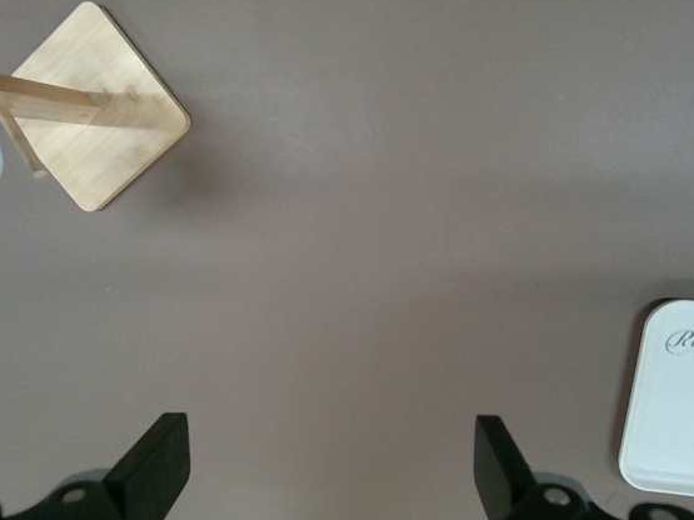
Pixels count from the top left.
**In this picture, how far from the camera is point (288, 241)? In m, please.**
0.530 metres

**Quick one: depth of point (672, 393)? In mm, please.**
504 millimetres

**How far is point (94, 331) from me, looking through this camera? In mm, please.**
581 millimetres

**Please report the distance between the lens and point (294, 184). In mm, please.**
517 millimetres

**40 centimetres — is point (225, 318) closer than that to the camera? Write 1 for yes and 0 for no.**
0

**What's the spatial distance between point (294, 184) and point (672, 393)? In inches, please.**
18.2 inches

